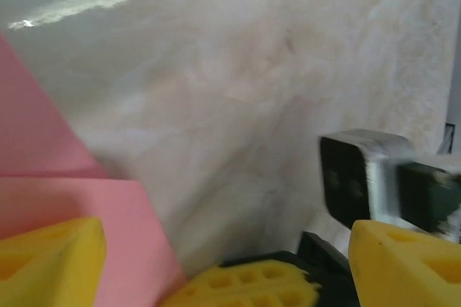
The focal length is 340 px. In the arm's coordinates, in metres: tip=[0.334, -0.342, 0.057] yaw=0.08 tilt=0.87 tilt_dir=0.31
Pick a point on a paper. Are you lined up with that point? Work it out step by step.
Paper: at (32, 177)
Going straight down, the gripper lands at: (141, 188)
Offset right in the image ~ -0.033 m
Offset up in the image ~ 0.016 m
Image right, in the arm's axes = (cos(yaw), sin(yaw)) = (cos(0.08), sin(0.08)) = (0.997, 0.080)
Image up, in the arm's axes = (-sin(yaw), cos(yaw)) = (-0.080, 0.997)
Move = offset right * image right + offset up * image up = -0.033 * (0.997, 0.080) + 0.016 * (-0.080, 0.997) = (-0.034, 0.013) m
Goal = tip + move = (0.334, -0.342) + (-0.034, 0.013) = (0.300, -0.329) m
Length of the move = sqrt((-0.034)**2 + 0.013**2) = 0.036 m
Lined up (within 0.02 m)? 0.036 >= 0.02, so no
